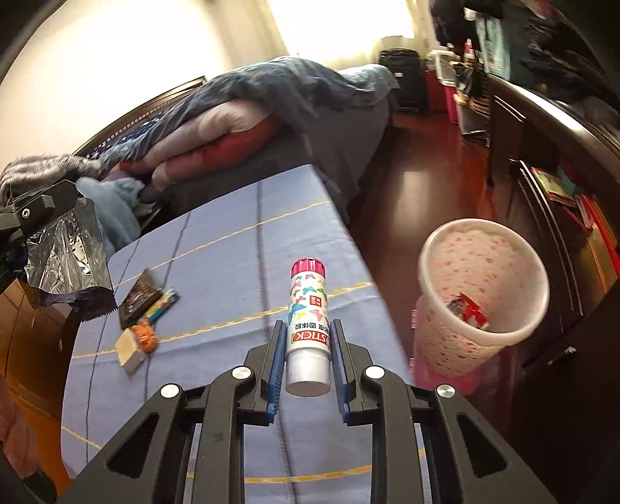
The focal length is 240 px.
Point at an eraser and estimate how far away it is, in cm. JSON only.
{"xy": [130, 351], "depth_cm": 22.1}
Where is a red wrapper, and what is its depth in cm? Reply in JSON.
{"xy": [467, 312], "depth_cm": 41.5}
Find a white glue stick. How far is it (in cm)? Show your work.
Position in the image: (308, 318)
Endpoints: (287, 327), (329, 327)
Size in the image = 329 − 287 = 42 px
Physical size ≈ 2.0 cm
Depth = focal length × physical size ÷ size in the image = 240 × 2.0 ÷ 42 = 11.4 cm
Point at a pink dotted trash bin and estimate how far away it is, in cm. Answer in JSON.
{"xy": [457, 333], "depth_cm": 24.0}
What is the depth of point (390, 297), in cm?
76.3
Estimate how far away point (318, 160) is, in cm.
62.6
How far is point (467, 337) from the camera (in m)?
0.229
